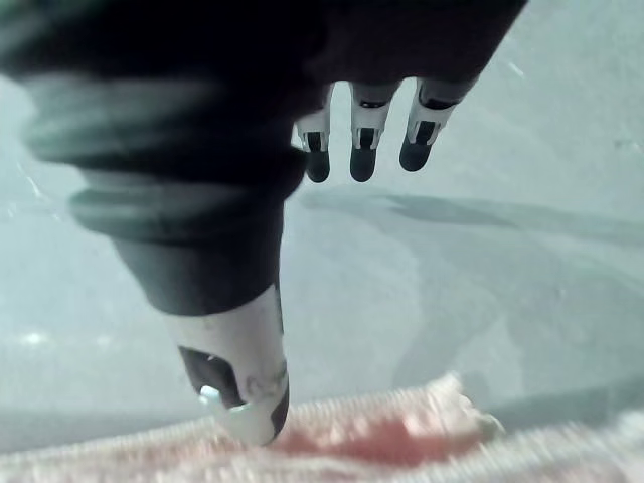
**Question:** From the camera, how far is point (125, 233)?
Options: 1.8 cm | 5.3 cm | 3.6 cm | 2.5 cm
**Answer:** 5.3 cm

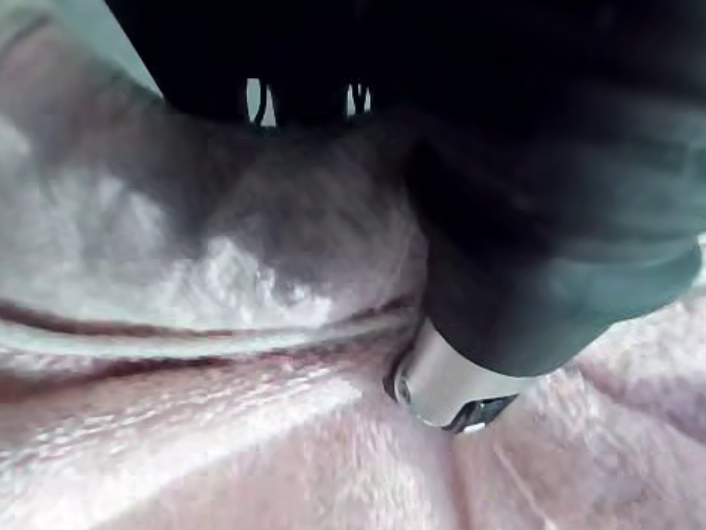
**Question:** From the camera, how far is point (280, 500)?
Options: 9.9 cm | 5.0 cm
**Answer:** 9.9 cm

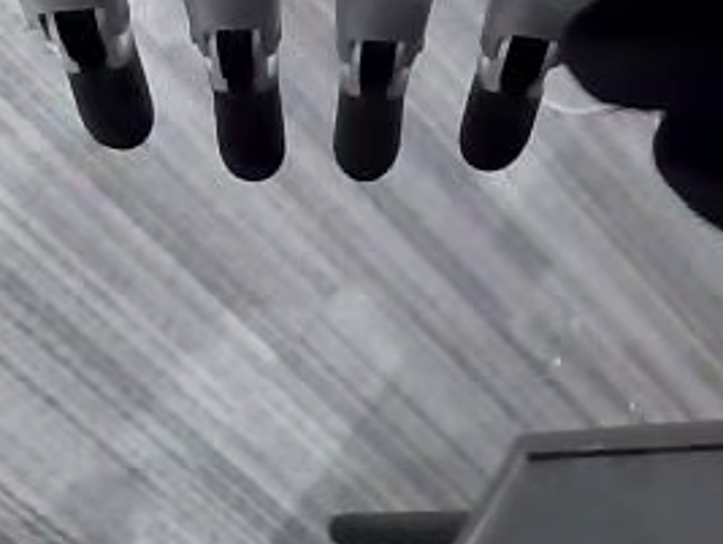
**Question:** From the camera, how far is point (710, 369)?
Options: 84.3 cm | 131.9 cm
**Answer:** 84.3 cm

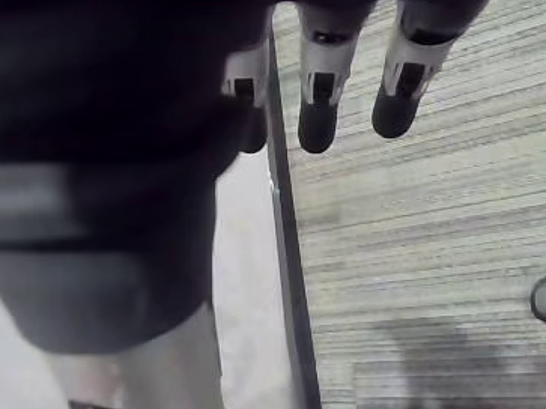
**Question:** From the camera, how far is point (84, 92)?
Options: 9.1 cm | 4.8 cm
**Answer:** 4.8 cm

